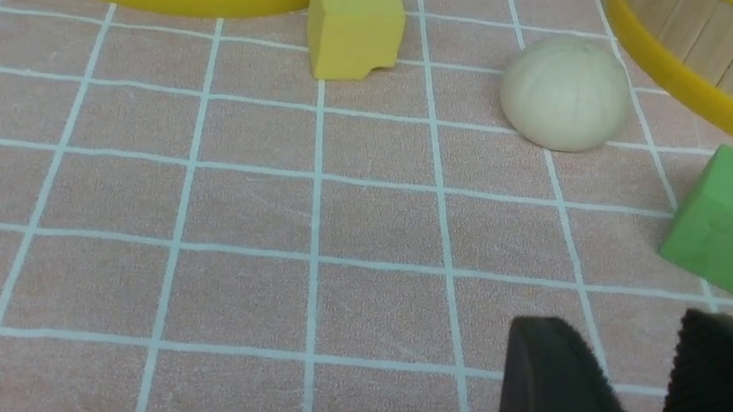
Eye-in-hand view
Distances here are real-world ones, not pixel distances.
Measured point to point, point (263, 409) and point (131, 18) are 20.0cm apart.
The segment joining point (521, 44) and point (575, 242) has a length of 12.4cm.
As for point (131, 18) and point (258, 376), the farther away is point (131, 18).
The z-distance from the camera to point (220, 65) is 34.5cm.
